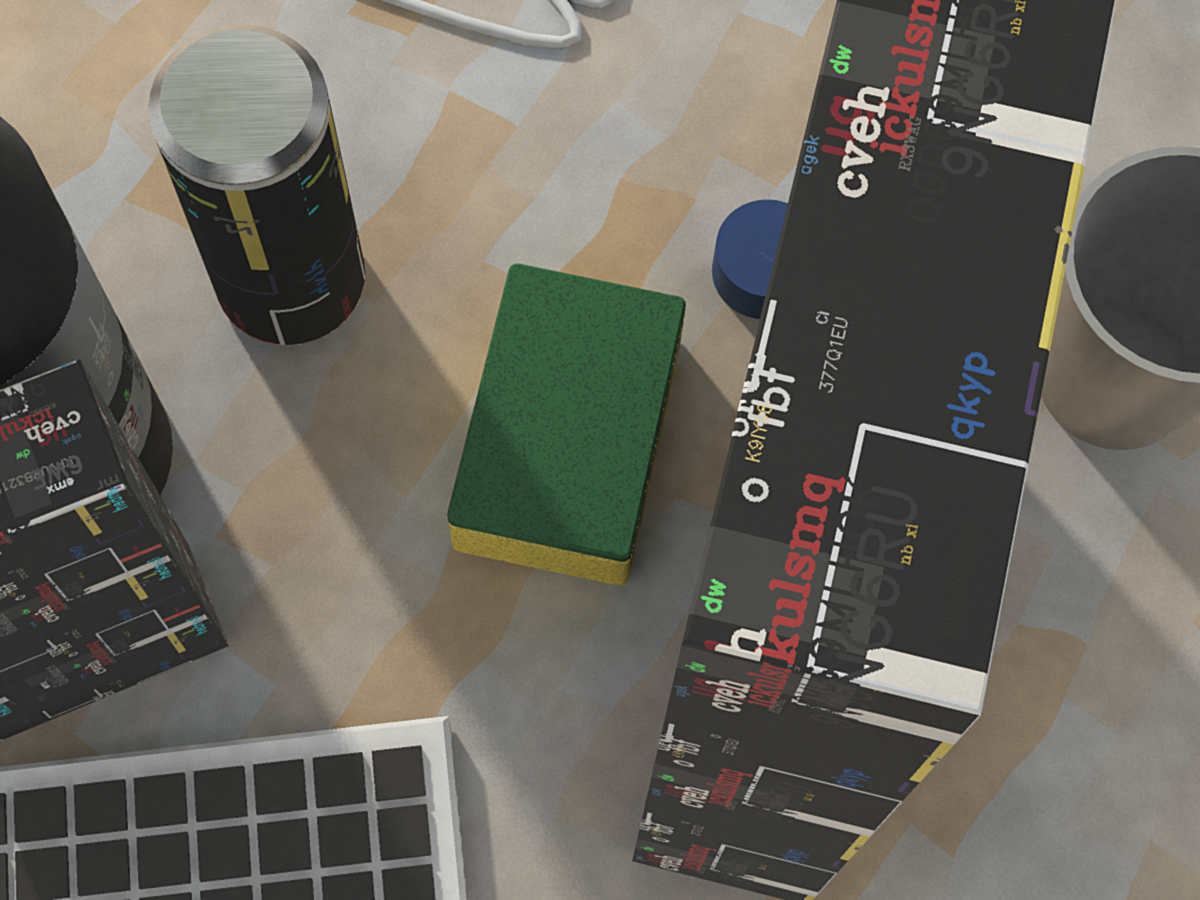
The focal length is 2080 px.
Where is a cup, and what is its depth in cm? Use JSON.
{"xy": [1133, 302], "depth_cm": 73.4}
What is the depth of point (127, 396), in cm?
64.6
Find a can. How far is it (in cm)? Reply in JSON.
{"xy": [261, 181], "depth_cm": 61.0}
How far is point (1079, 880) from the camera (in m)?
0.68
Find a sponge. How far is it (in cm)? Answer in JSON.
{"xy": [566, 424], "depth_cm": 68.5}
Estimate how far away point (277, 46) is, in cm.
61.9
